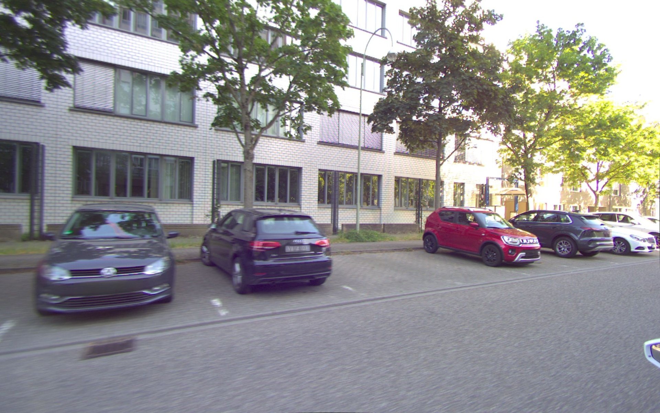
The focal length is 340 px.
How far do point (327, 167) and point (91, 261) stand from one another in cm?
1579

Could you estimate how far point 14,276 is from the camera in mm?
6541

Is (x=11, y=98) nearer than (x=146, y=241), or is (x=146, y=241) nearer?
(x=146, y=241)

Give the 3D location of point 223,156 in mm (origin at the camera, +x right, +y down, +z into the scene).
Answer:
(-5351, -2499, 16699)

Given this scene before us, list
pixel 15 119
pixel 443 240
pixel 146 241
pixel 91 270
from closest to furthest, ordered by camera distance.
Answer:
pixel 91 270
pixel 146 241
pixel 443 240
pixel 15 119

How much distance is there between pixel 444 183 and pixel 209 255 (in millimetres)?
20162

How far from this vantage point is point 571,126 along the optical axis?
1722 cm

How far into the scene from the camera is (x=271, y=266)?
219 inches

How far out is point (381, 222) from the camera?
706 inches

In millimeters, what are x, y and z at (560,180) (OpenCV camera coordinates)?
(18592, -2261, 27570)

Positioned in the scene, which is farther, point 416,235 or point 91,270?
point 416,235

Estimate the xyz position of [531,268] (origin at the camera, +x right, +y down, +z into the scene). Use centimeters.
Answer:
(538, 154, 913)

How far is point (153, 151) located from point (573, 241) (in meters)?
17.0

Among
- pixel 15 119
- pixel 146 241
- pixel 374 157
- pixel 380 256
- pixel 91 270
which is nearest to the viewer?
pixel 91 270

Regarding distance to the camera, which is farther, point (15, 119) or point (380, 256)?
point (15, 119)

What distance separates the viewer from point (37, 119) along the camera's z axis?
43.1 ft

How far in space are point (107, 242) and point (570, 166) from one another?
86.9 feet

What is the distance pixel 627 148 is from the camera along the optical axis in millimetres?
24778

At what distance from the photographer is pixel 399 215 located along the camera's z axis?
22625 mm

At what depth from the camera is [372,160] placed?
21284mm

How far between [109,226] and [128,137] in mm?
9466

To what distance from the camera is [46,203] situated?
13314mm

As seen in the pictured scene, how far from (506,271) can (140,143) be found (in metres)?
15.0
